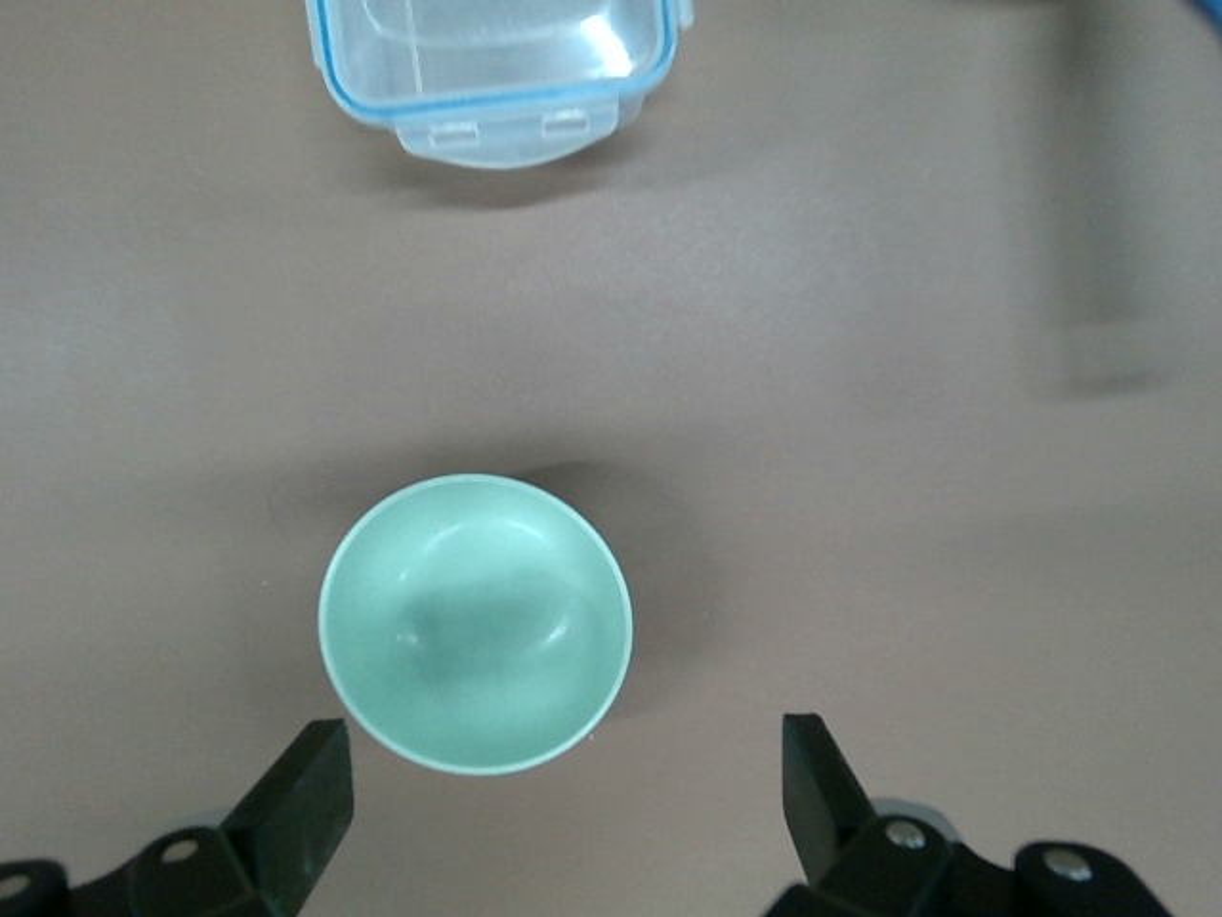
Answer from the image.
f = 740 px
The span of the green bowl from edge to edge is 5.3 in.
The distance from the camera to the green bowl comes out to 14.2 in.
